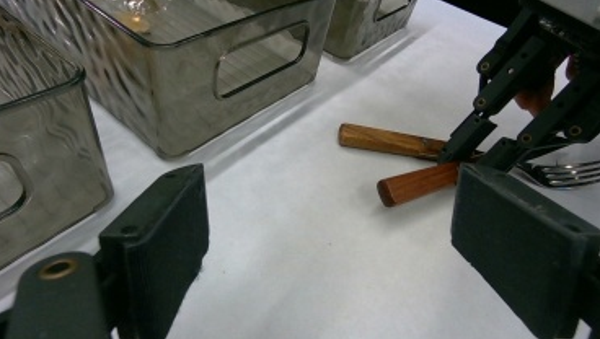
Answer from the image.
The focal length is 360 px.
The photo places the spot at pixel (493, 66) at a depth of 21.4 cm.
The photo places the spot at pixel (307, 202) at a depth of 21.0 cm.
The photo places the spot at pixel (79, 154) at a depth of 15.0 cm.
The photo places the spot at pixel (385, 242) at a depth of 20.1 cm.
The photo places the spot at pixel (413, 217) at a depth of 21.7 cm.
